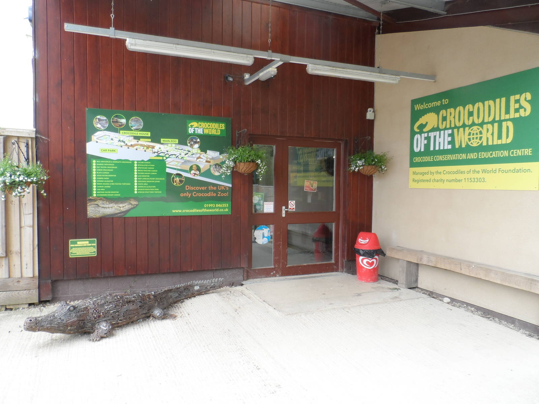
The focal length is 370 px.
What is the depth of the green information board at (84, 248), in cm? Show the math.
Endpoints: (69, 248), (96, 247)
Real size ≈ 34.2 cm
Size in pixels = √((96 − 69)² + (248 − 247)²) = 27 px
Depth = focal length × real size / size in pixels = 370 × 34.2 / 27 = 468.7 cm
